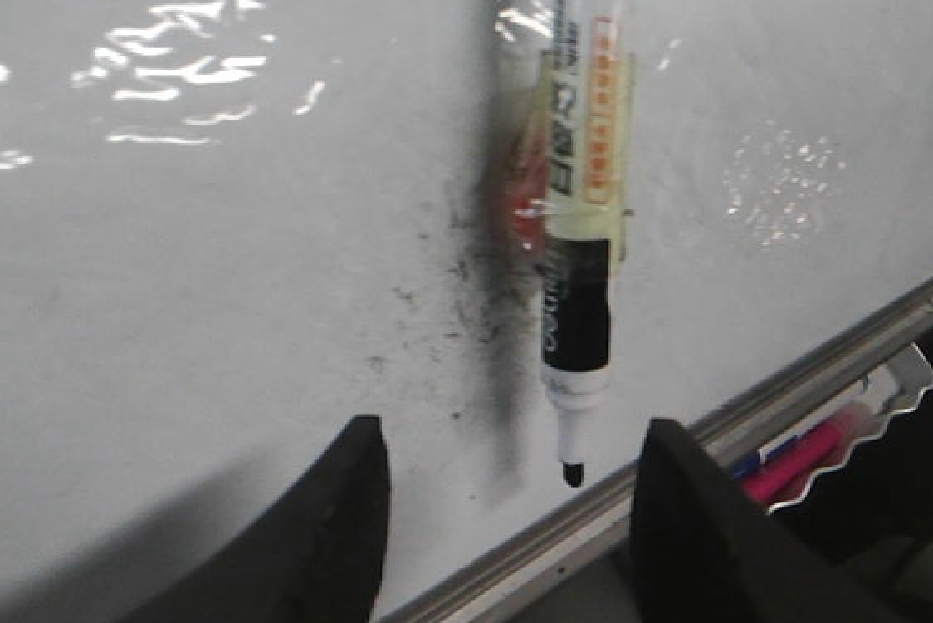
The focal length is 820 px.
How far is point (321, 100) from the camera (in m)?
0.146
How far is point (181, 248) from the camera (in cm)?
13.7
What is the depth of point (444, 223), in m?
0.170
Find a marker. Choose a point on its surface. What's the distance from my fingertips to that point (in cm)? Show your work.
Where the fingertips would meet: at (516, 474), depth ≈ 11.6 cm
Marker: at (590, 68), depth ≈ 15.2 cm
Forward = object depth - fingertip depth = 15.2 - 11.6 = 3.6 cm
Right of the fingertips ≈ 1.4 cm
Down from the fingertips ≈ -6.5 cm
Total distance = sqrt(forward^2 + right^2 + down^2) = sqrt(3.6^2 + 1.4^2 + (-6.5)^2) = 7.6 cm
